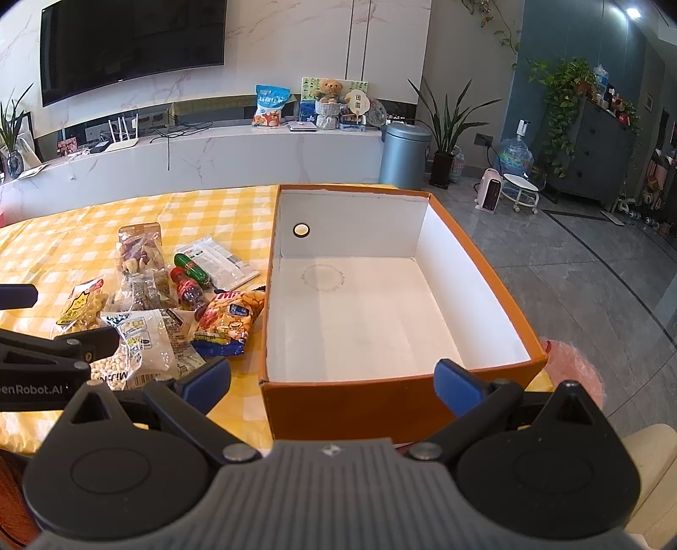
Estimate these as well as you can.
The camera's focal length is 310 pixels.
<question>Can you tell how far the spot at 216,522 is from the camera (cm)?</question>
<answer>3.6 cm</answer>
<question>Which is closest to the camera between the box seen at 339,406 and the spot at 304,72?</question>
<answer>the box seen at 339,406</answer>
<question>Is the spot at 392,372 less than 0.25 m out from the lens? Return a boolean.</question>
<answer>false</answer>
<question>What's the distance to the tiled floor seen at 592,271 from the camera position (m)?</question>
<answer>1.349 m</answer>
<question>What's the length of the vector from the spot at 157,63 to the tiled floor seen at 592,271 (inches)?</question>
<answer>105.1 in</answer>
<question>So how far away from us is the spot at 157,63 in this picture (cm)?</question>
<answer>120.1 cm</answer>
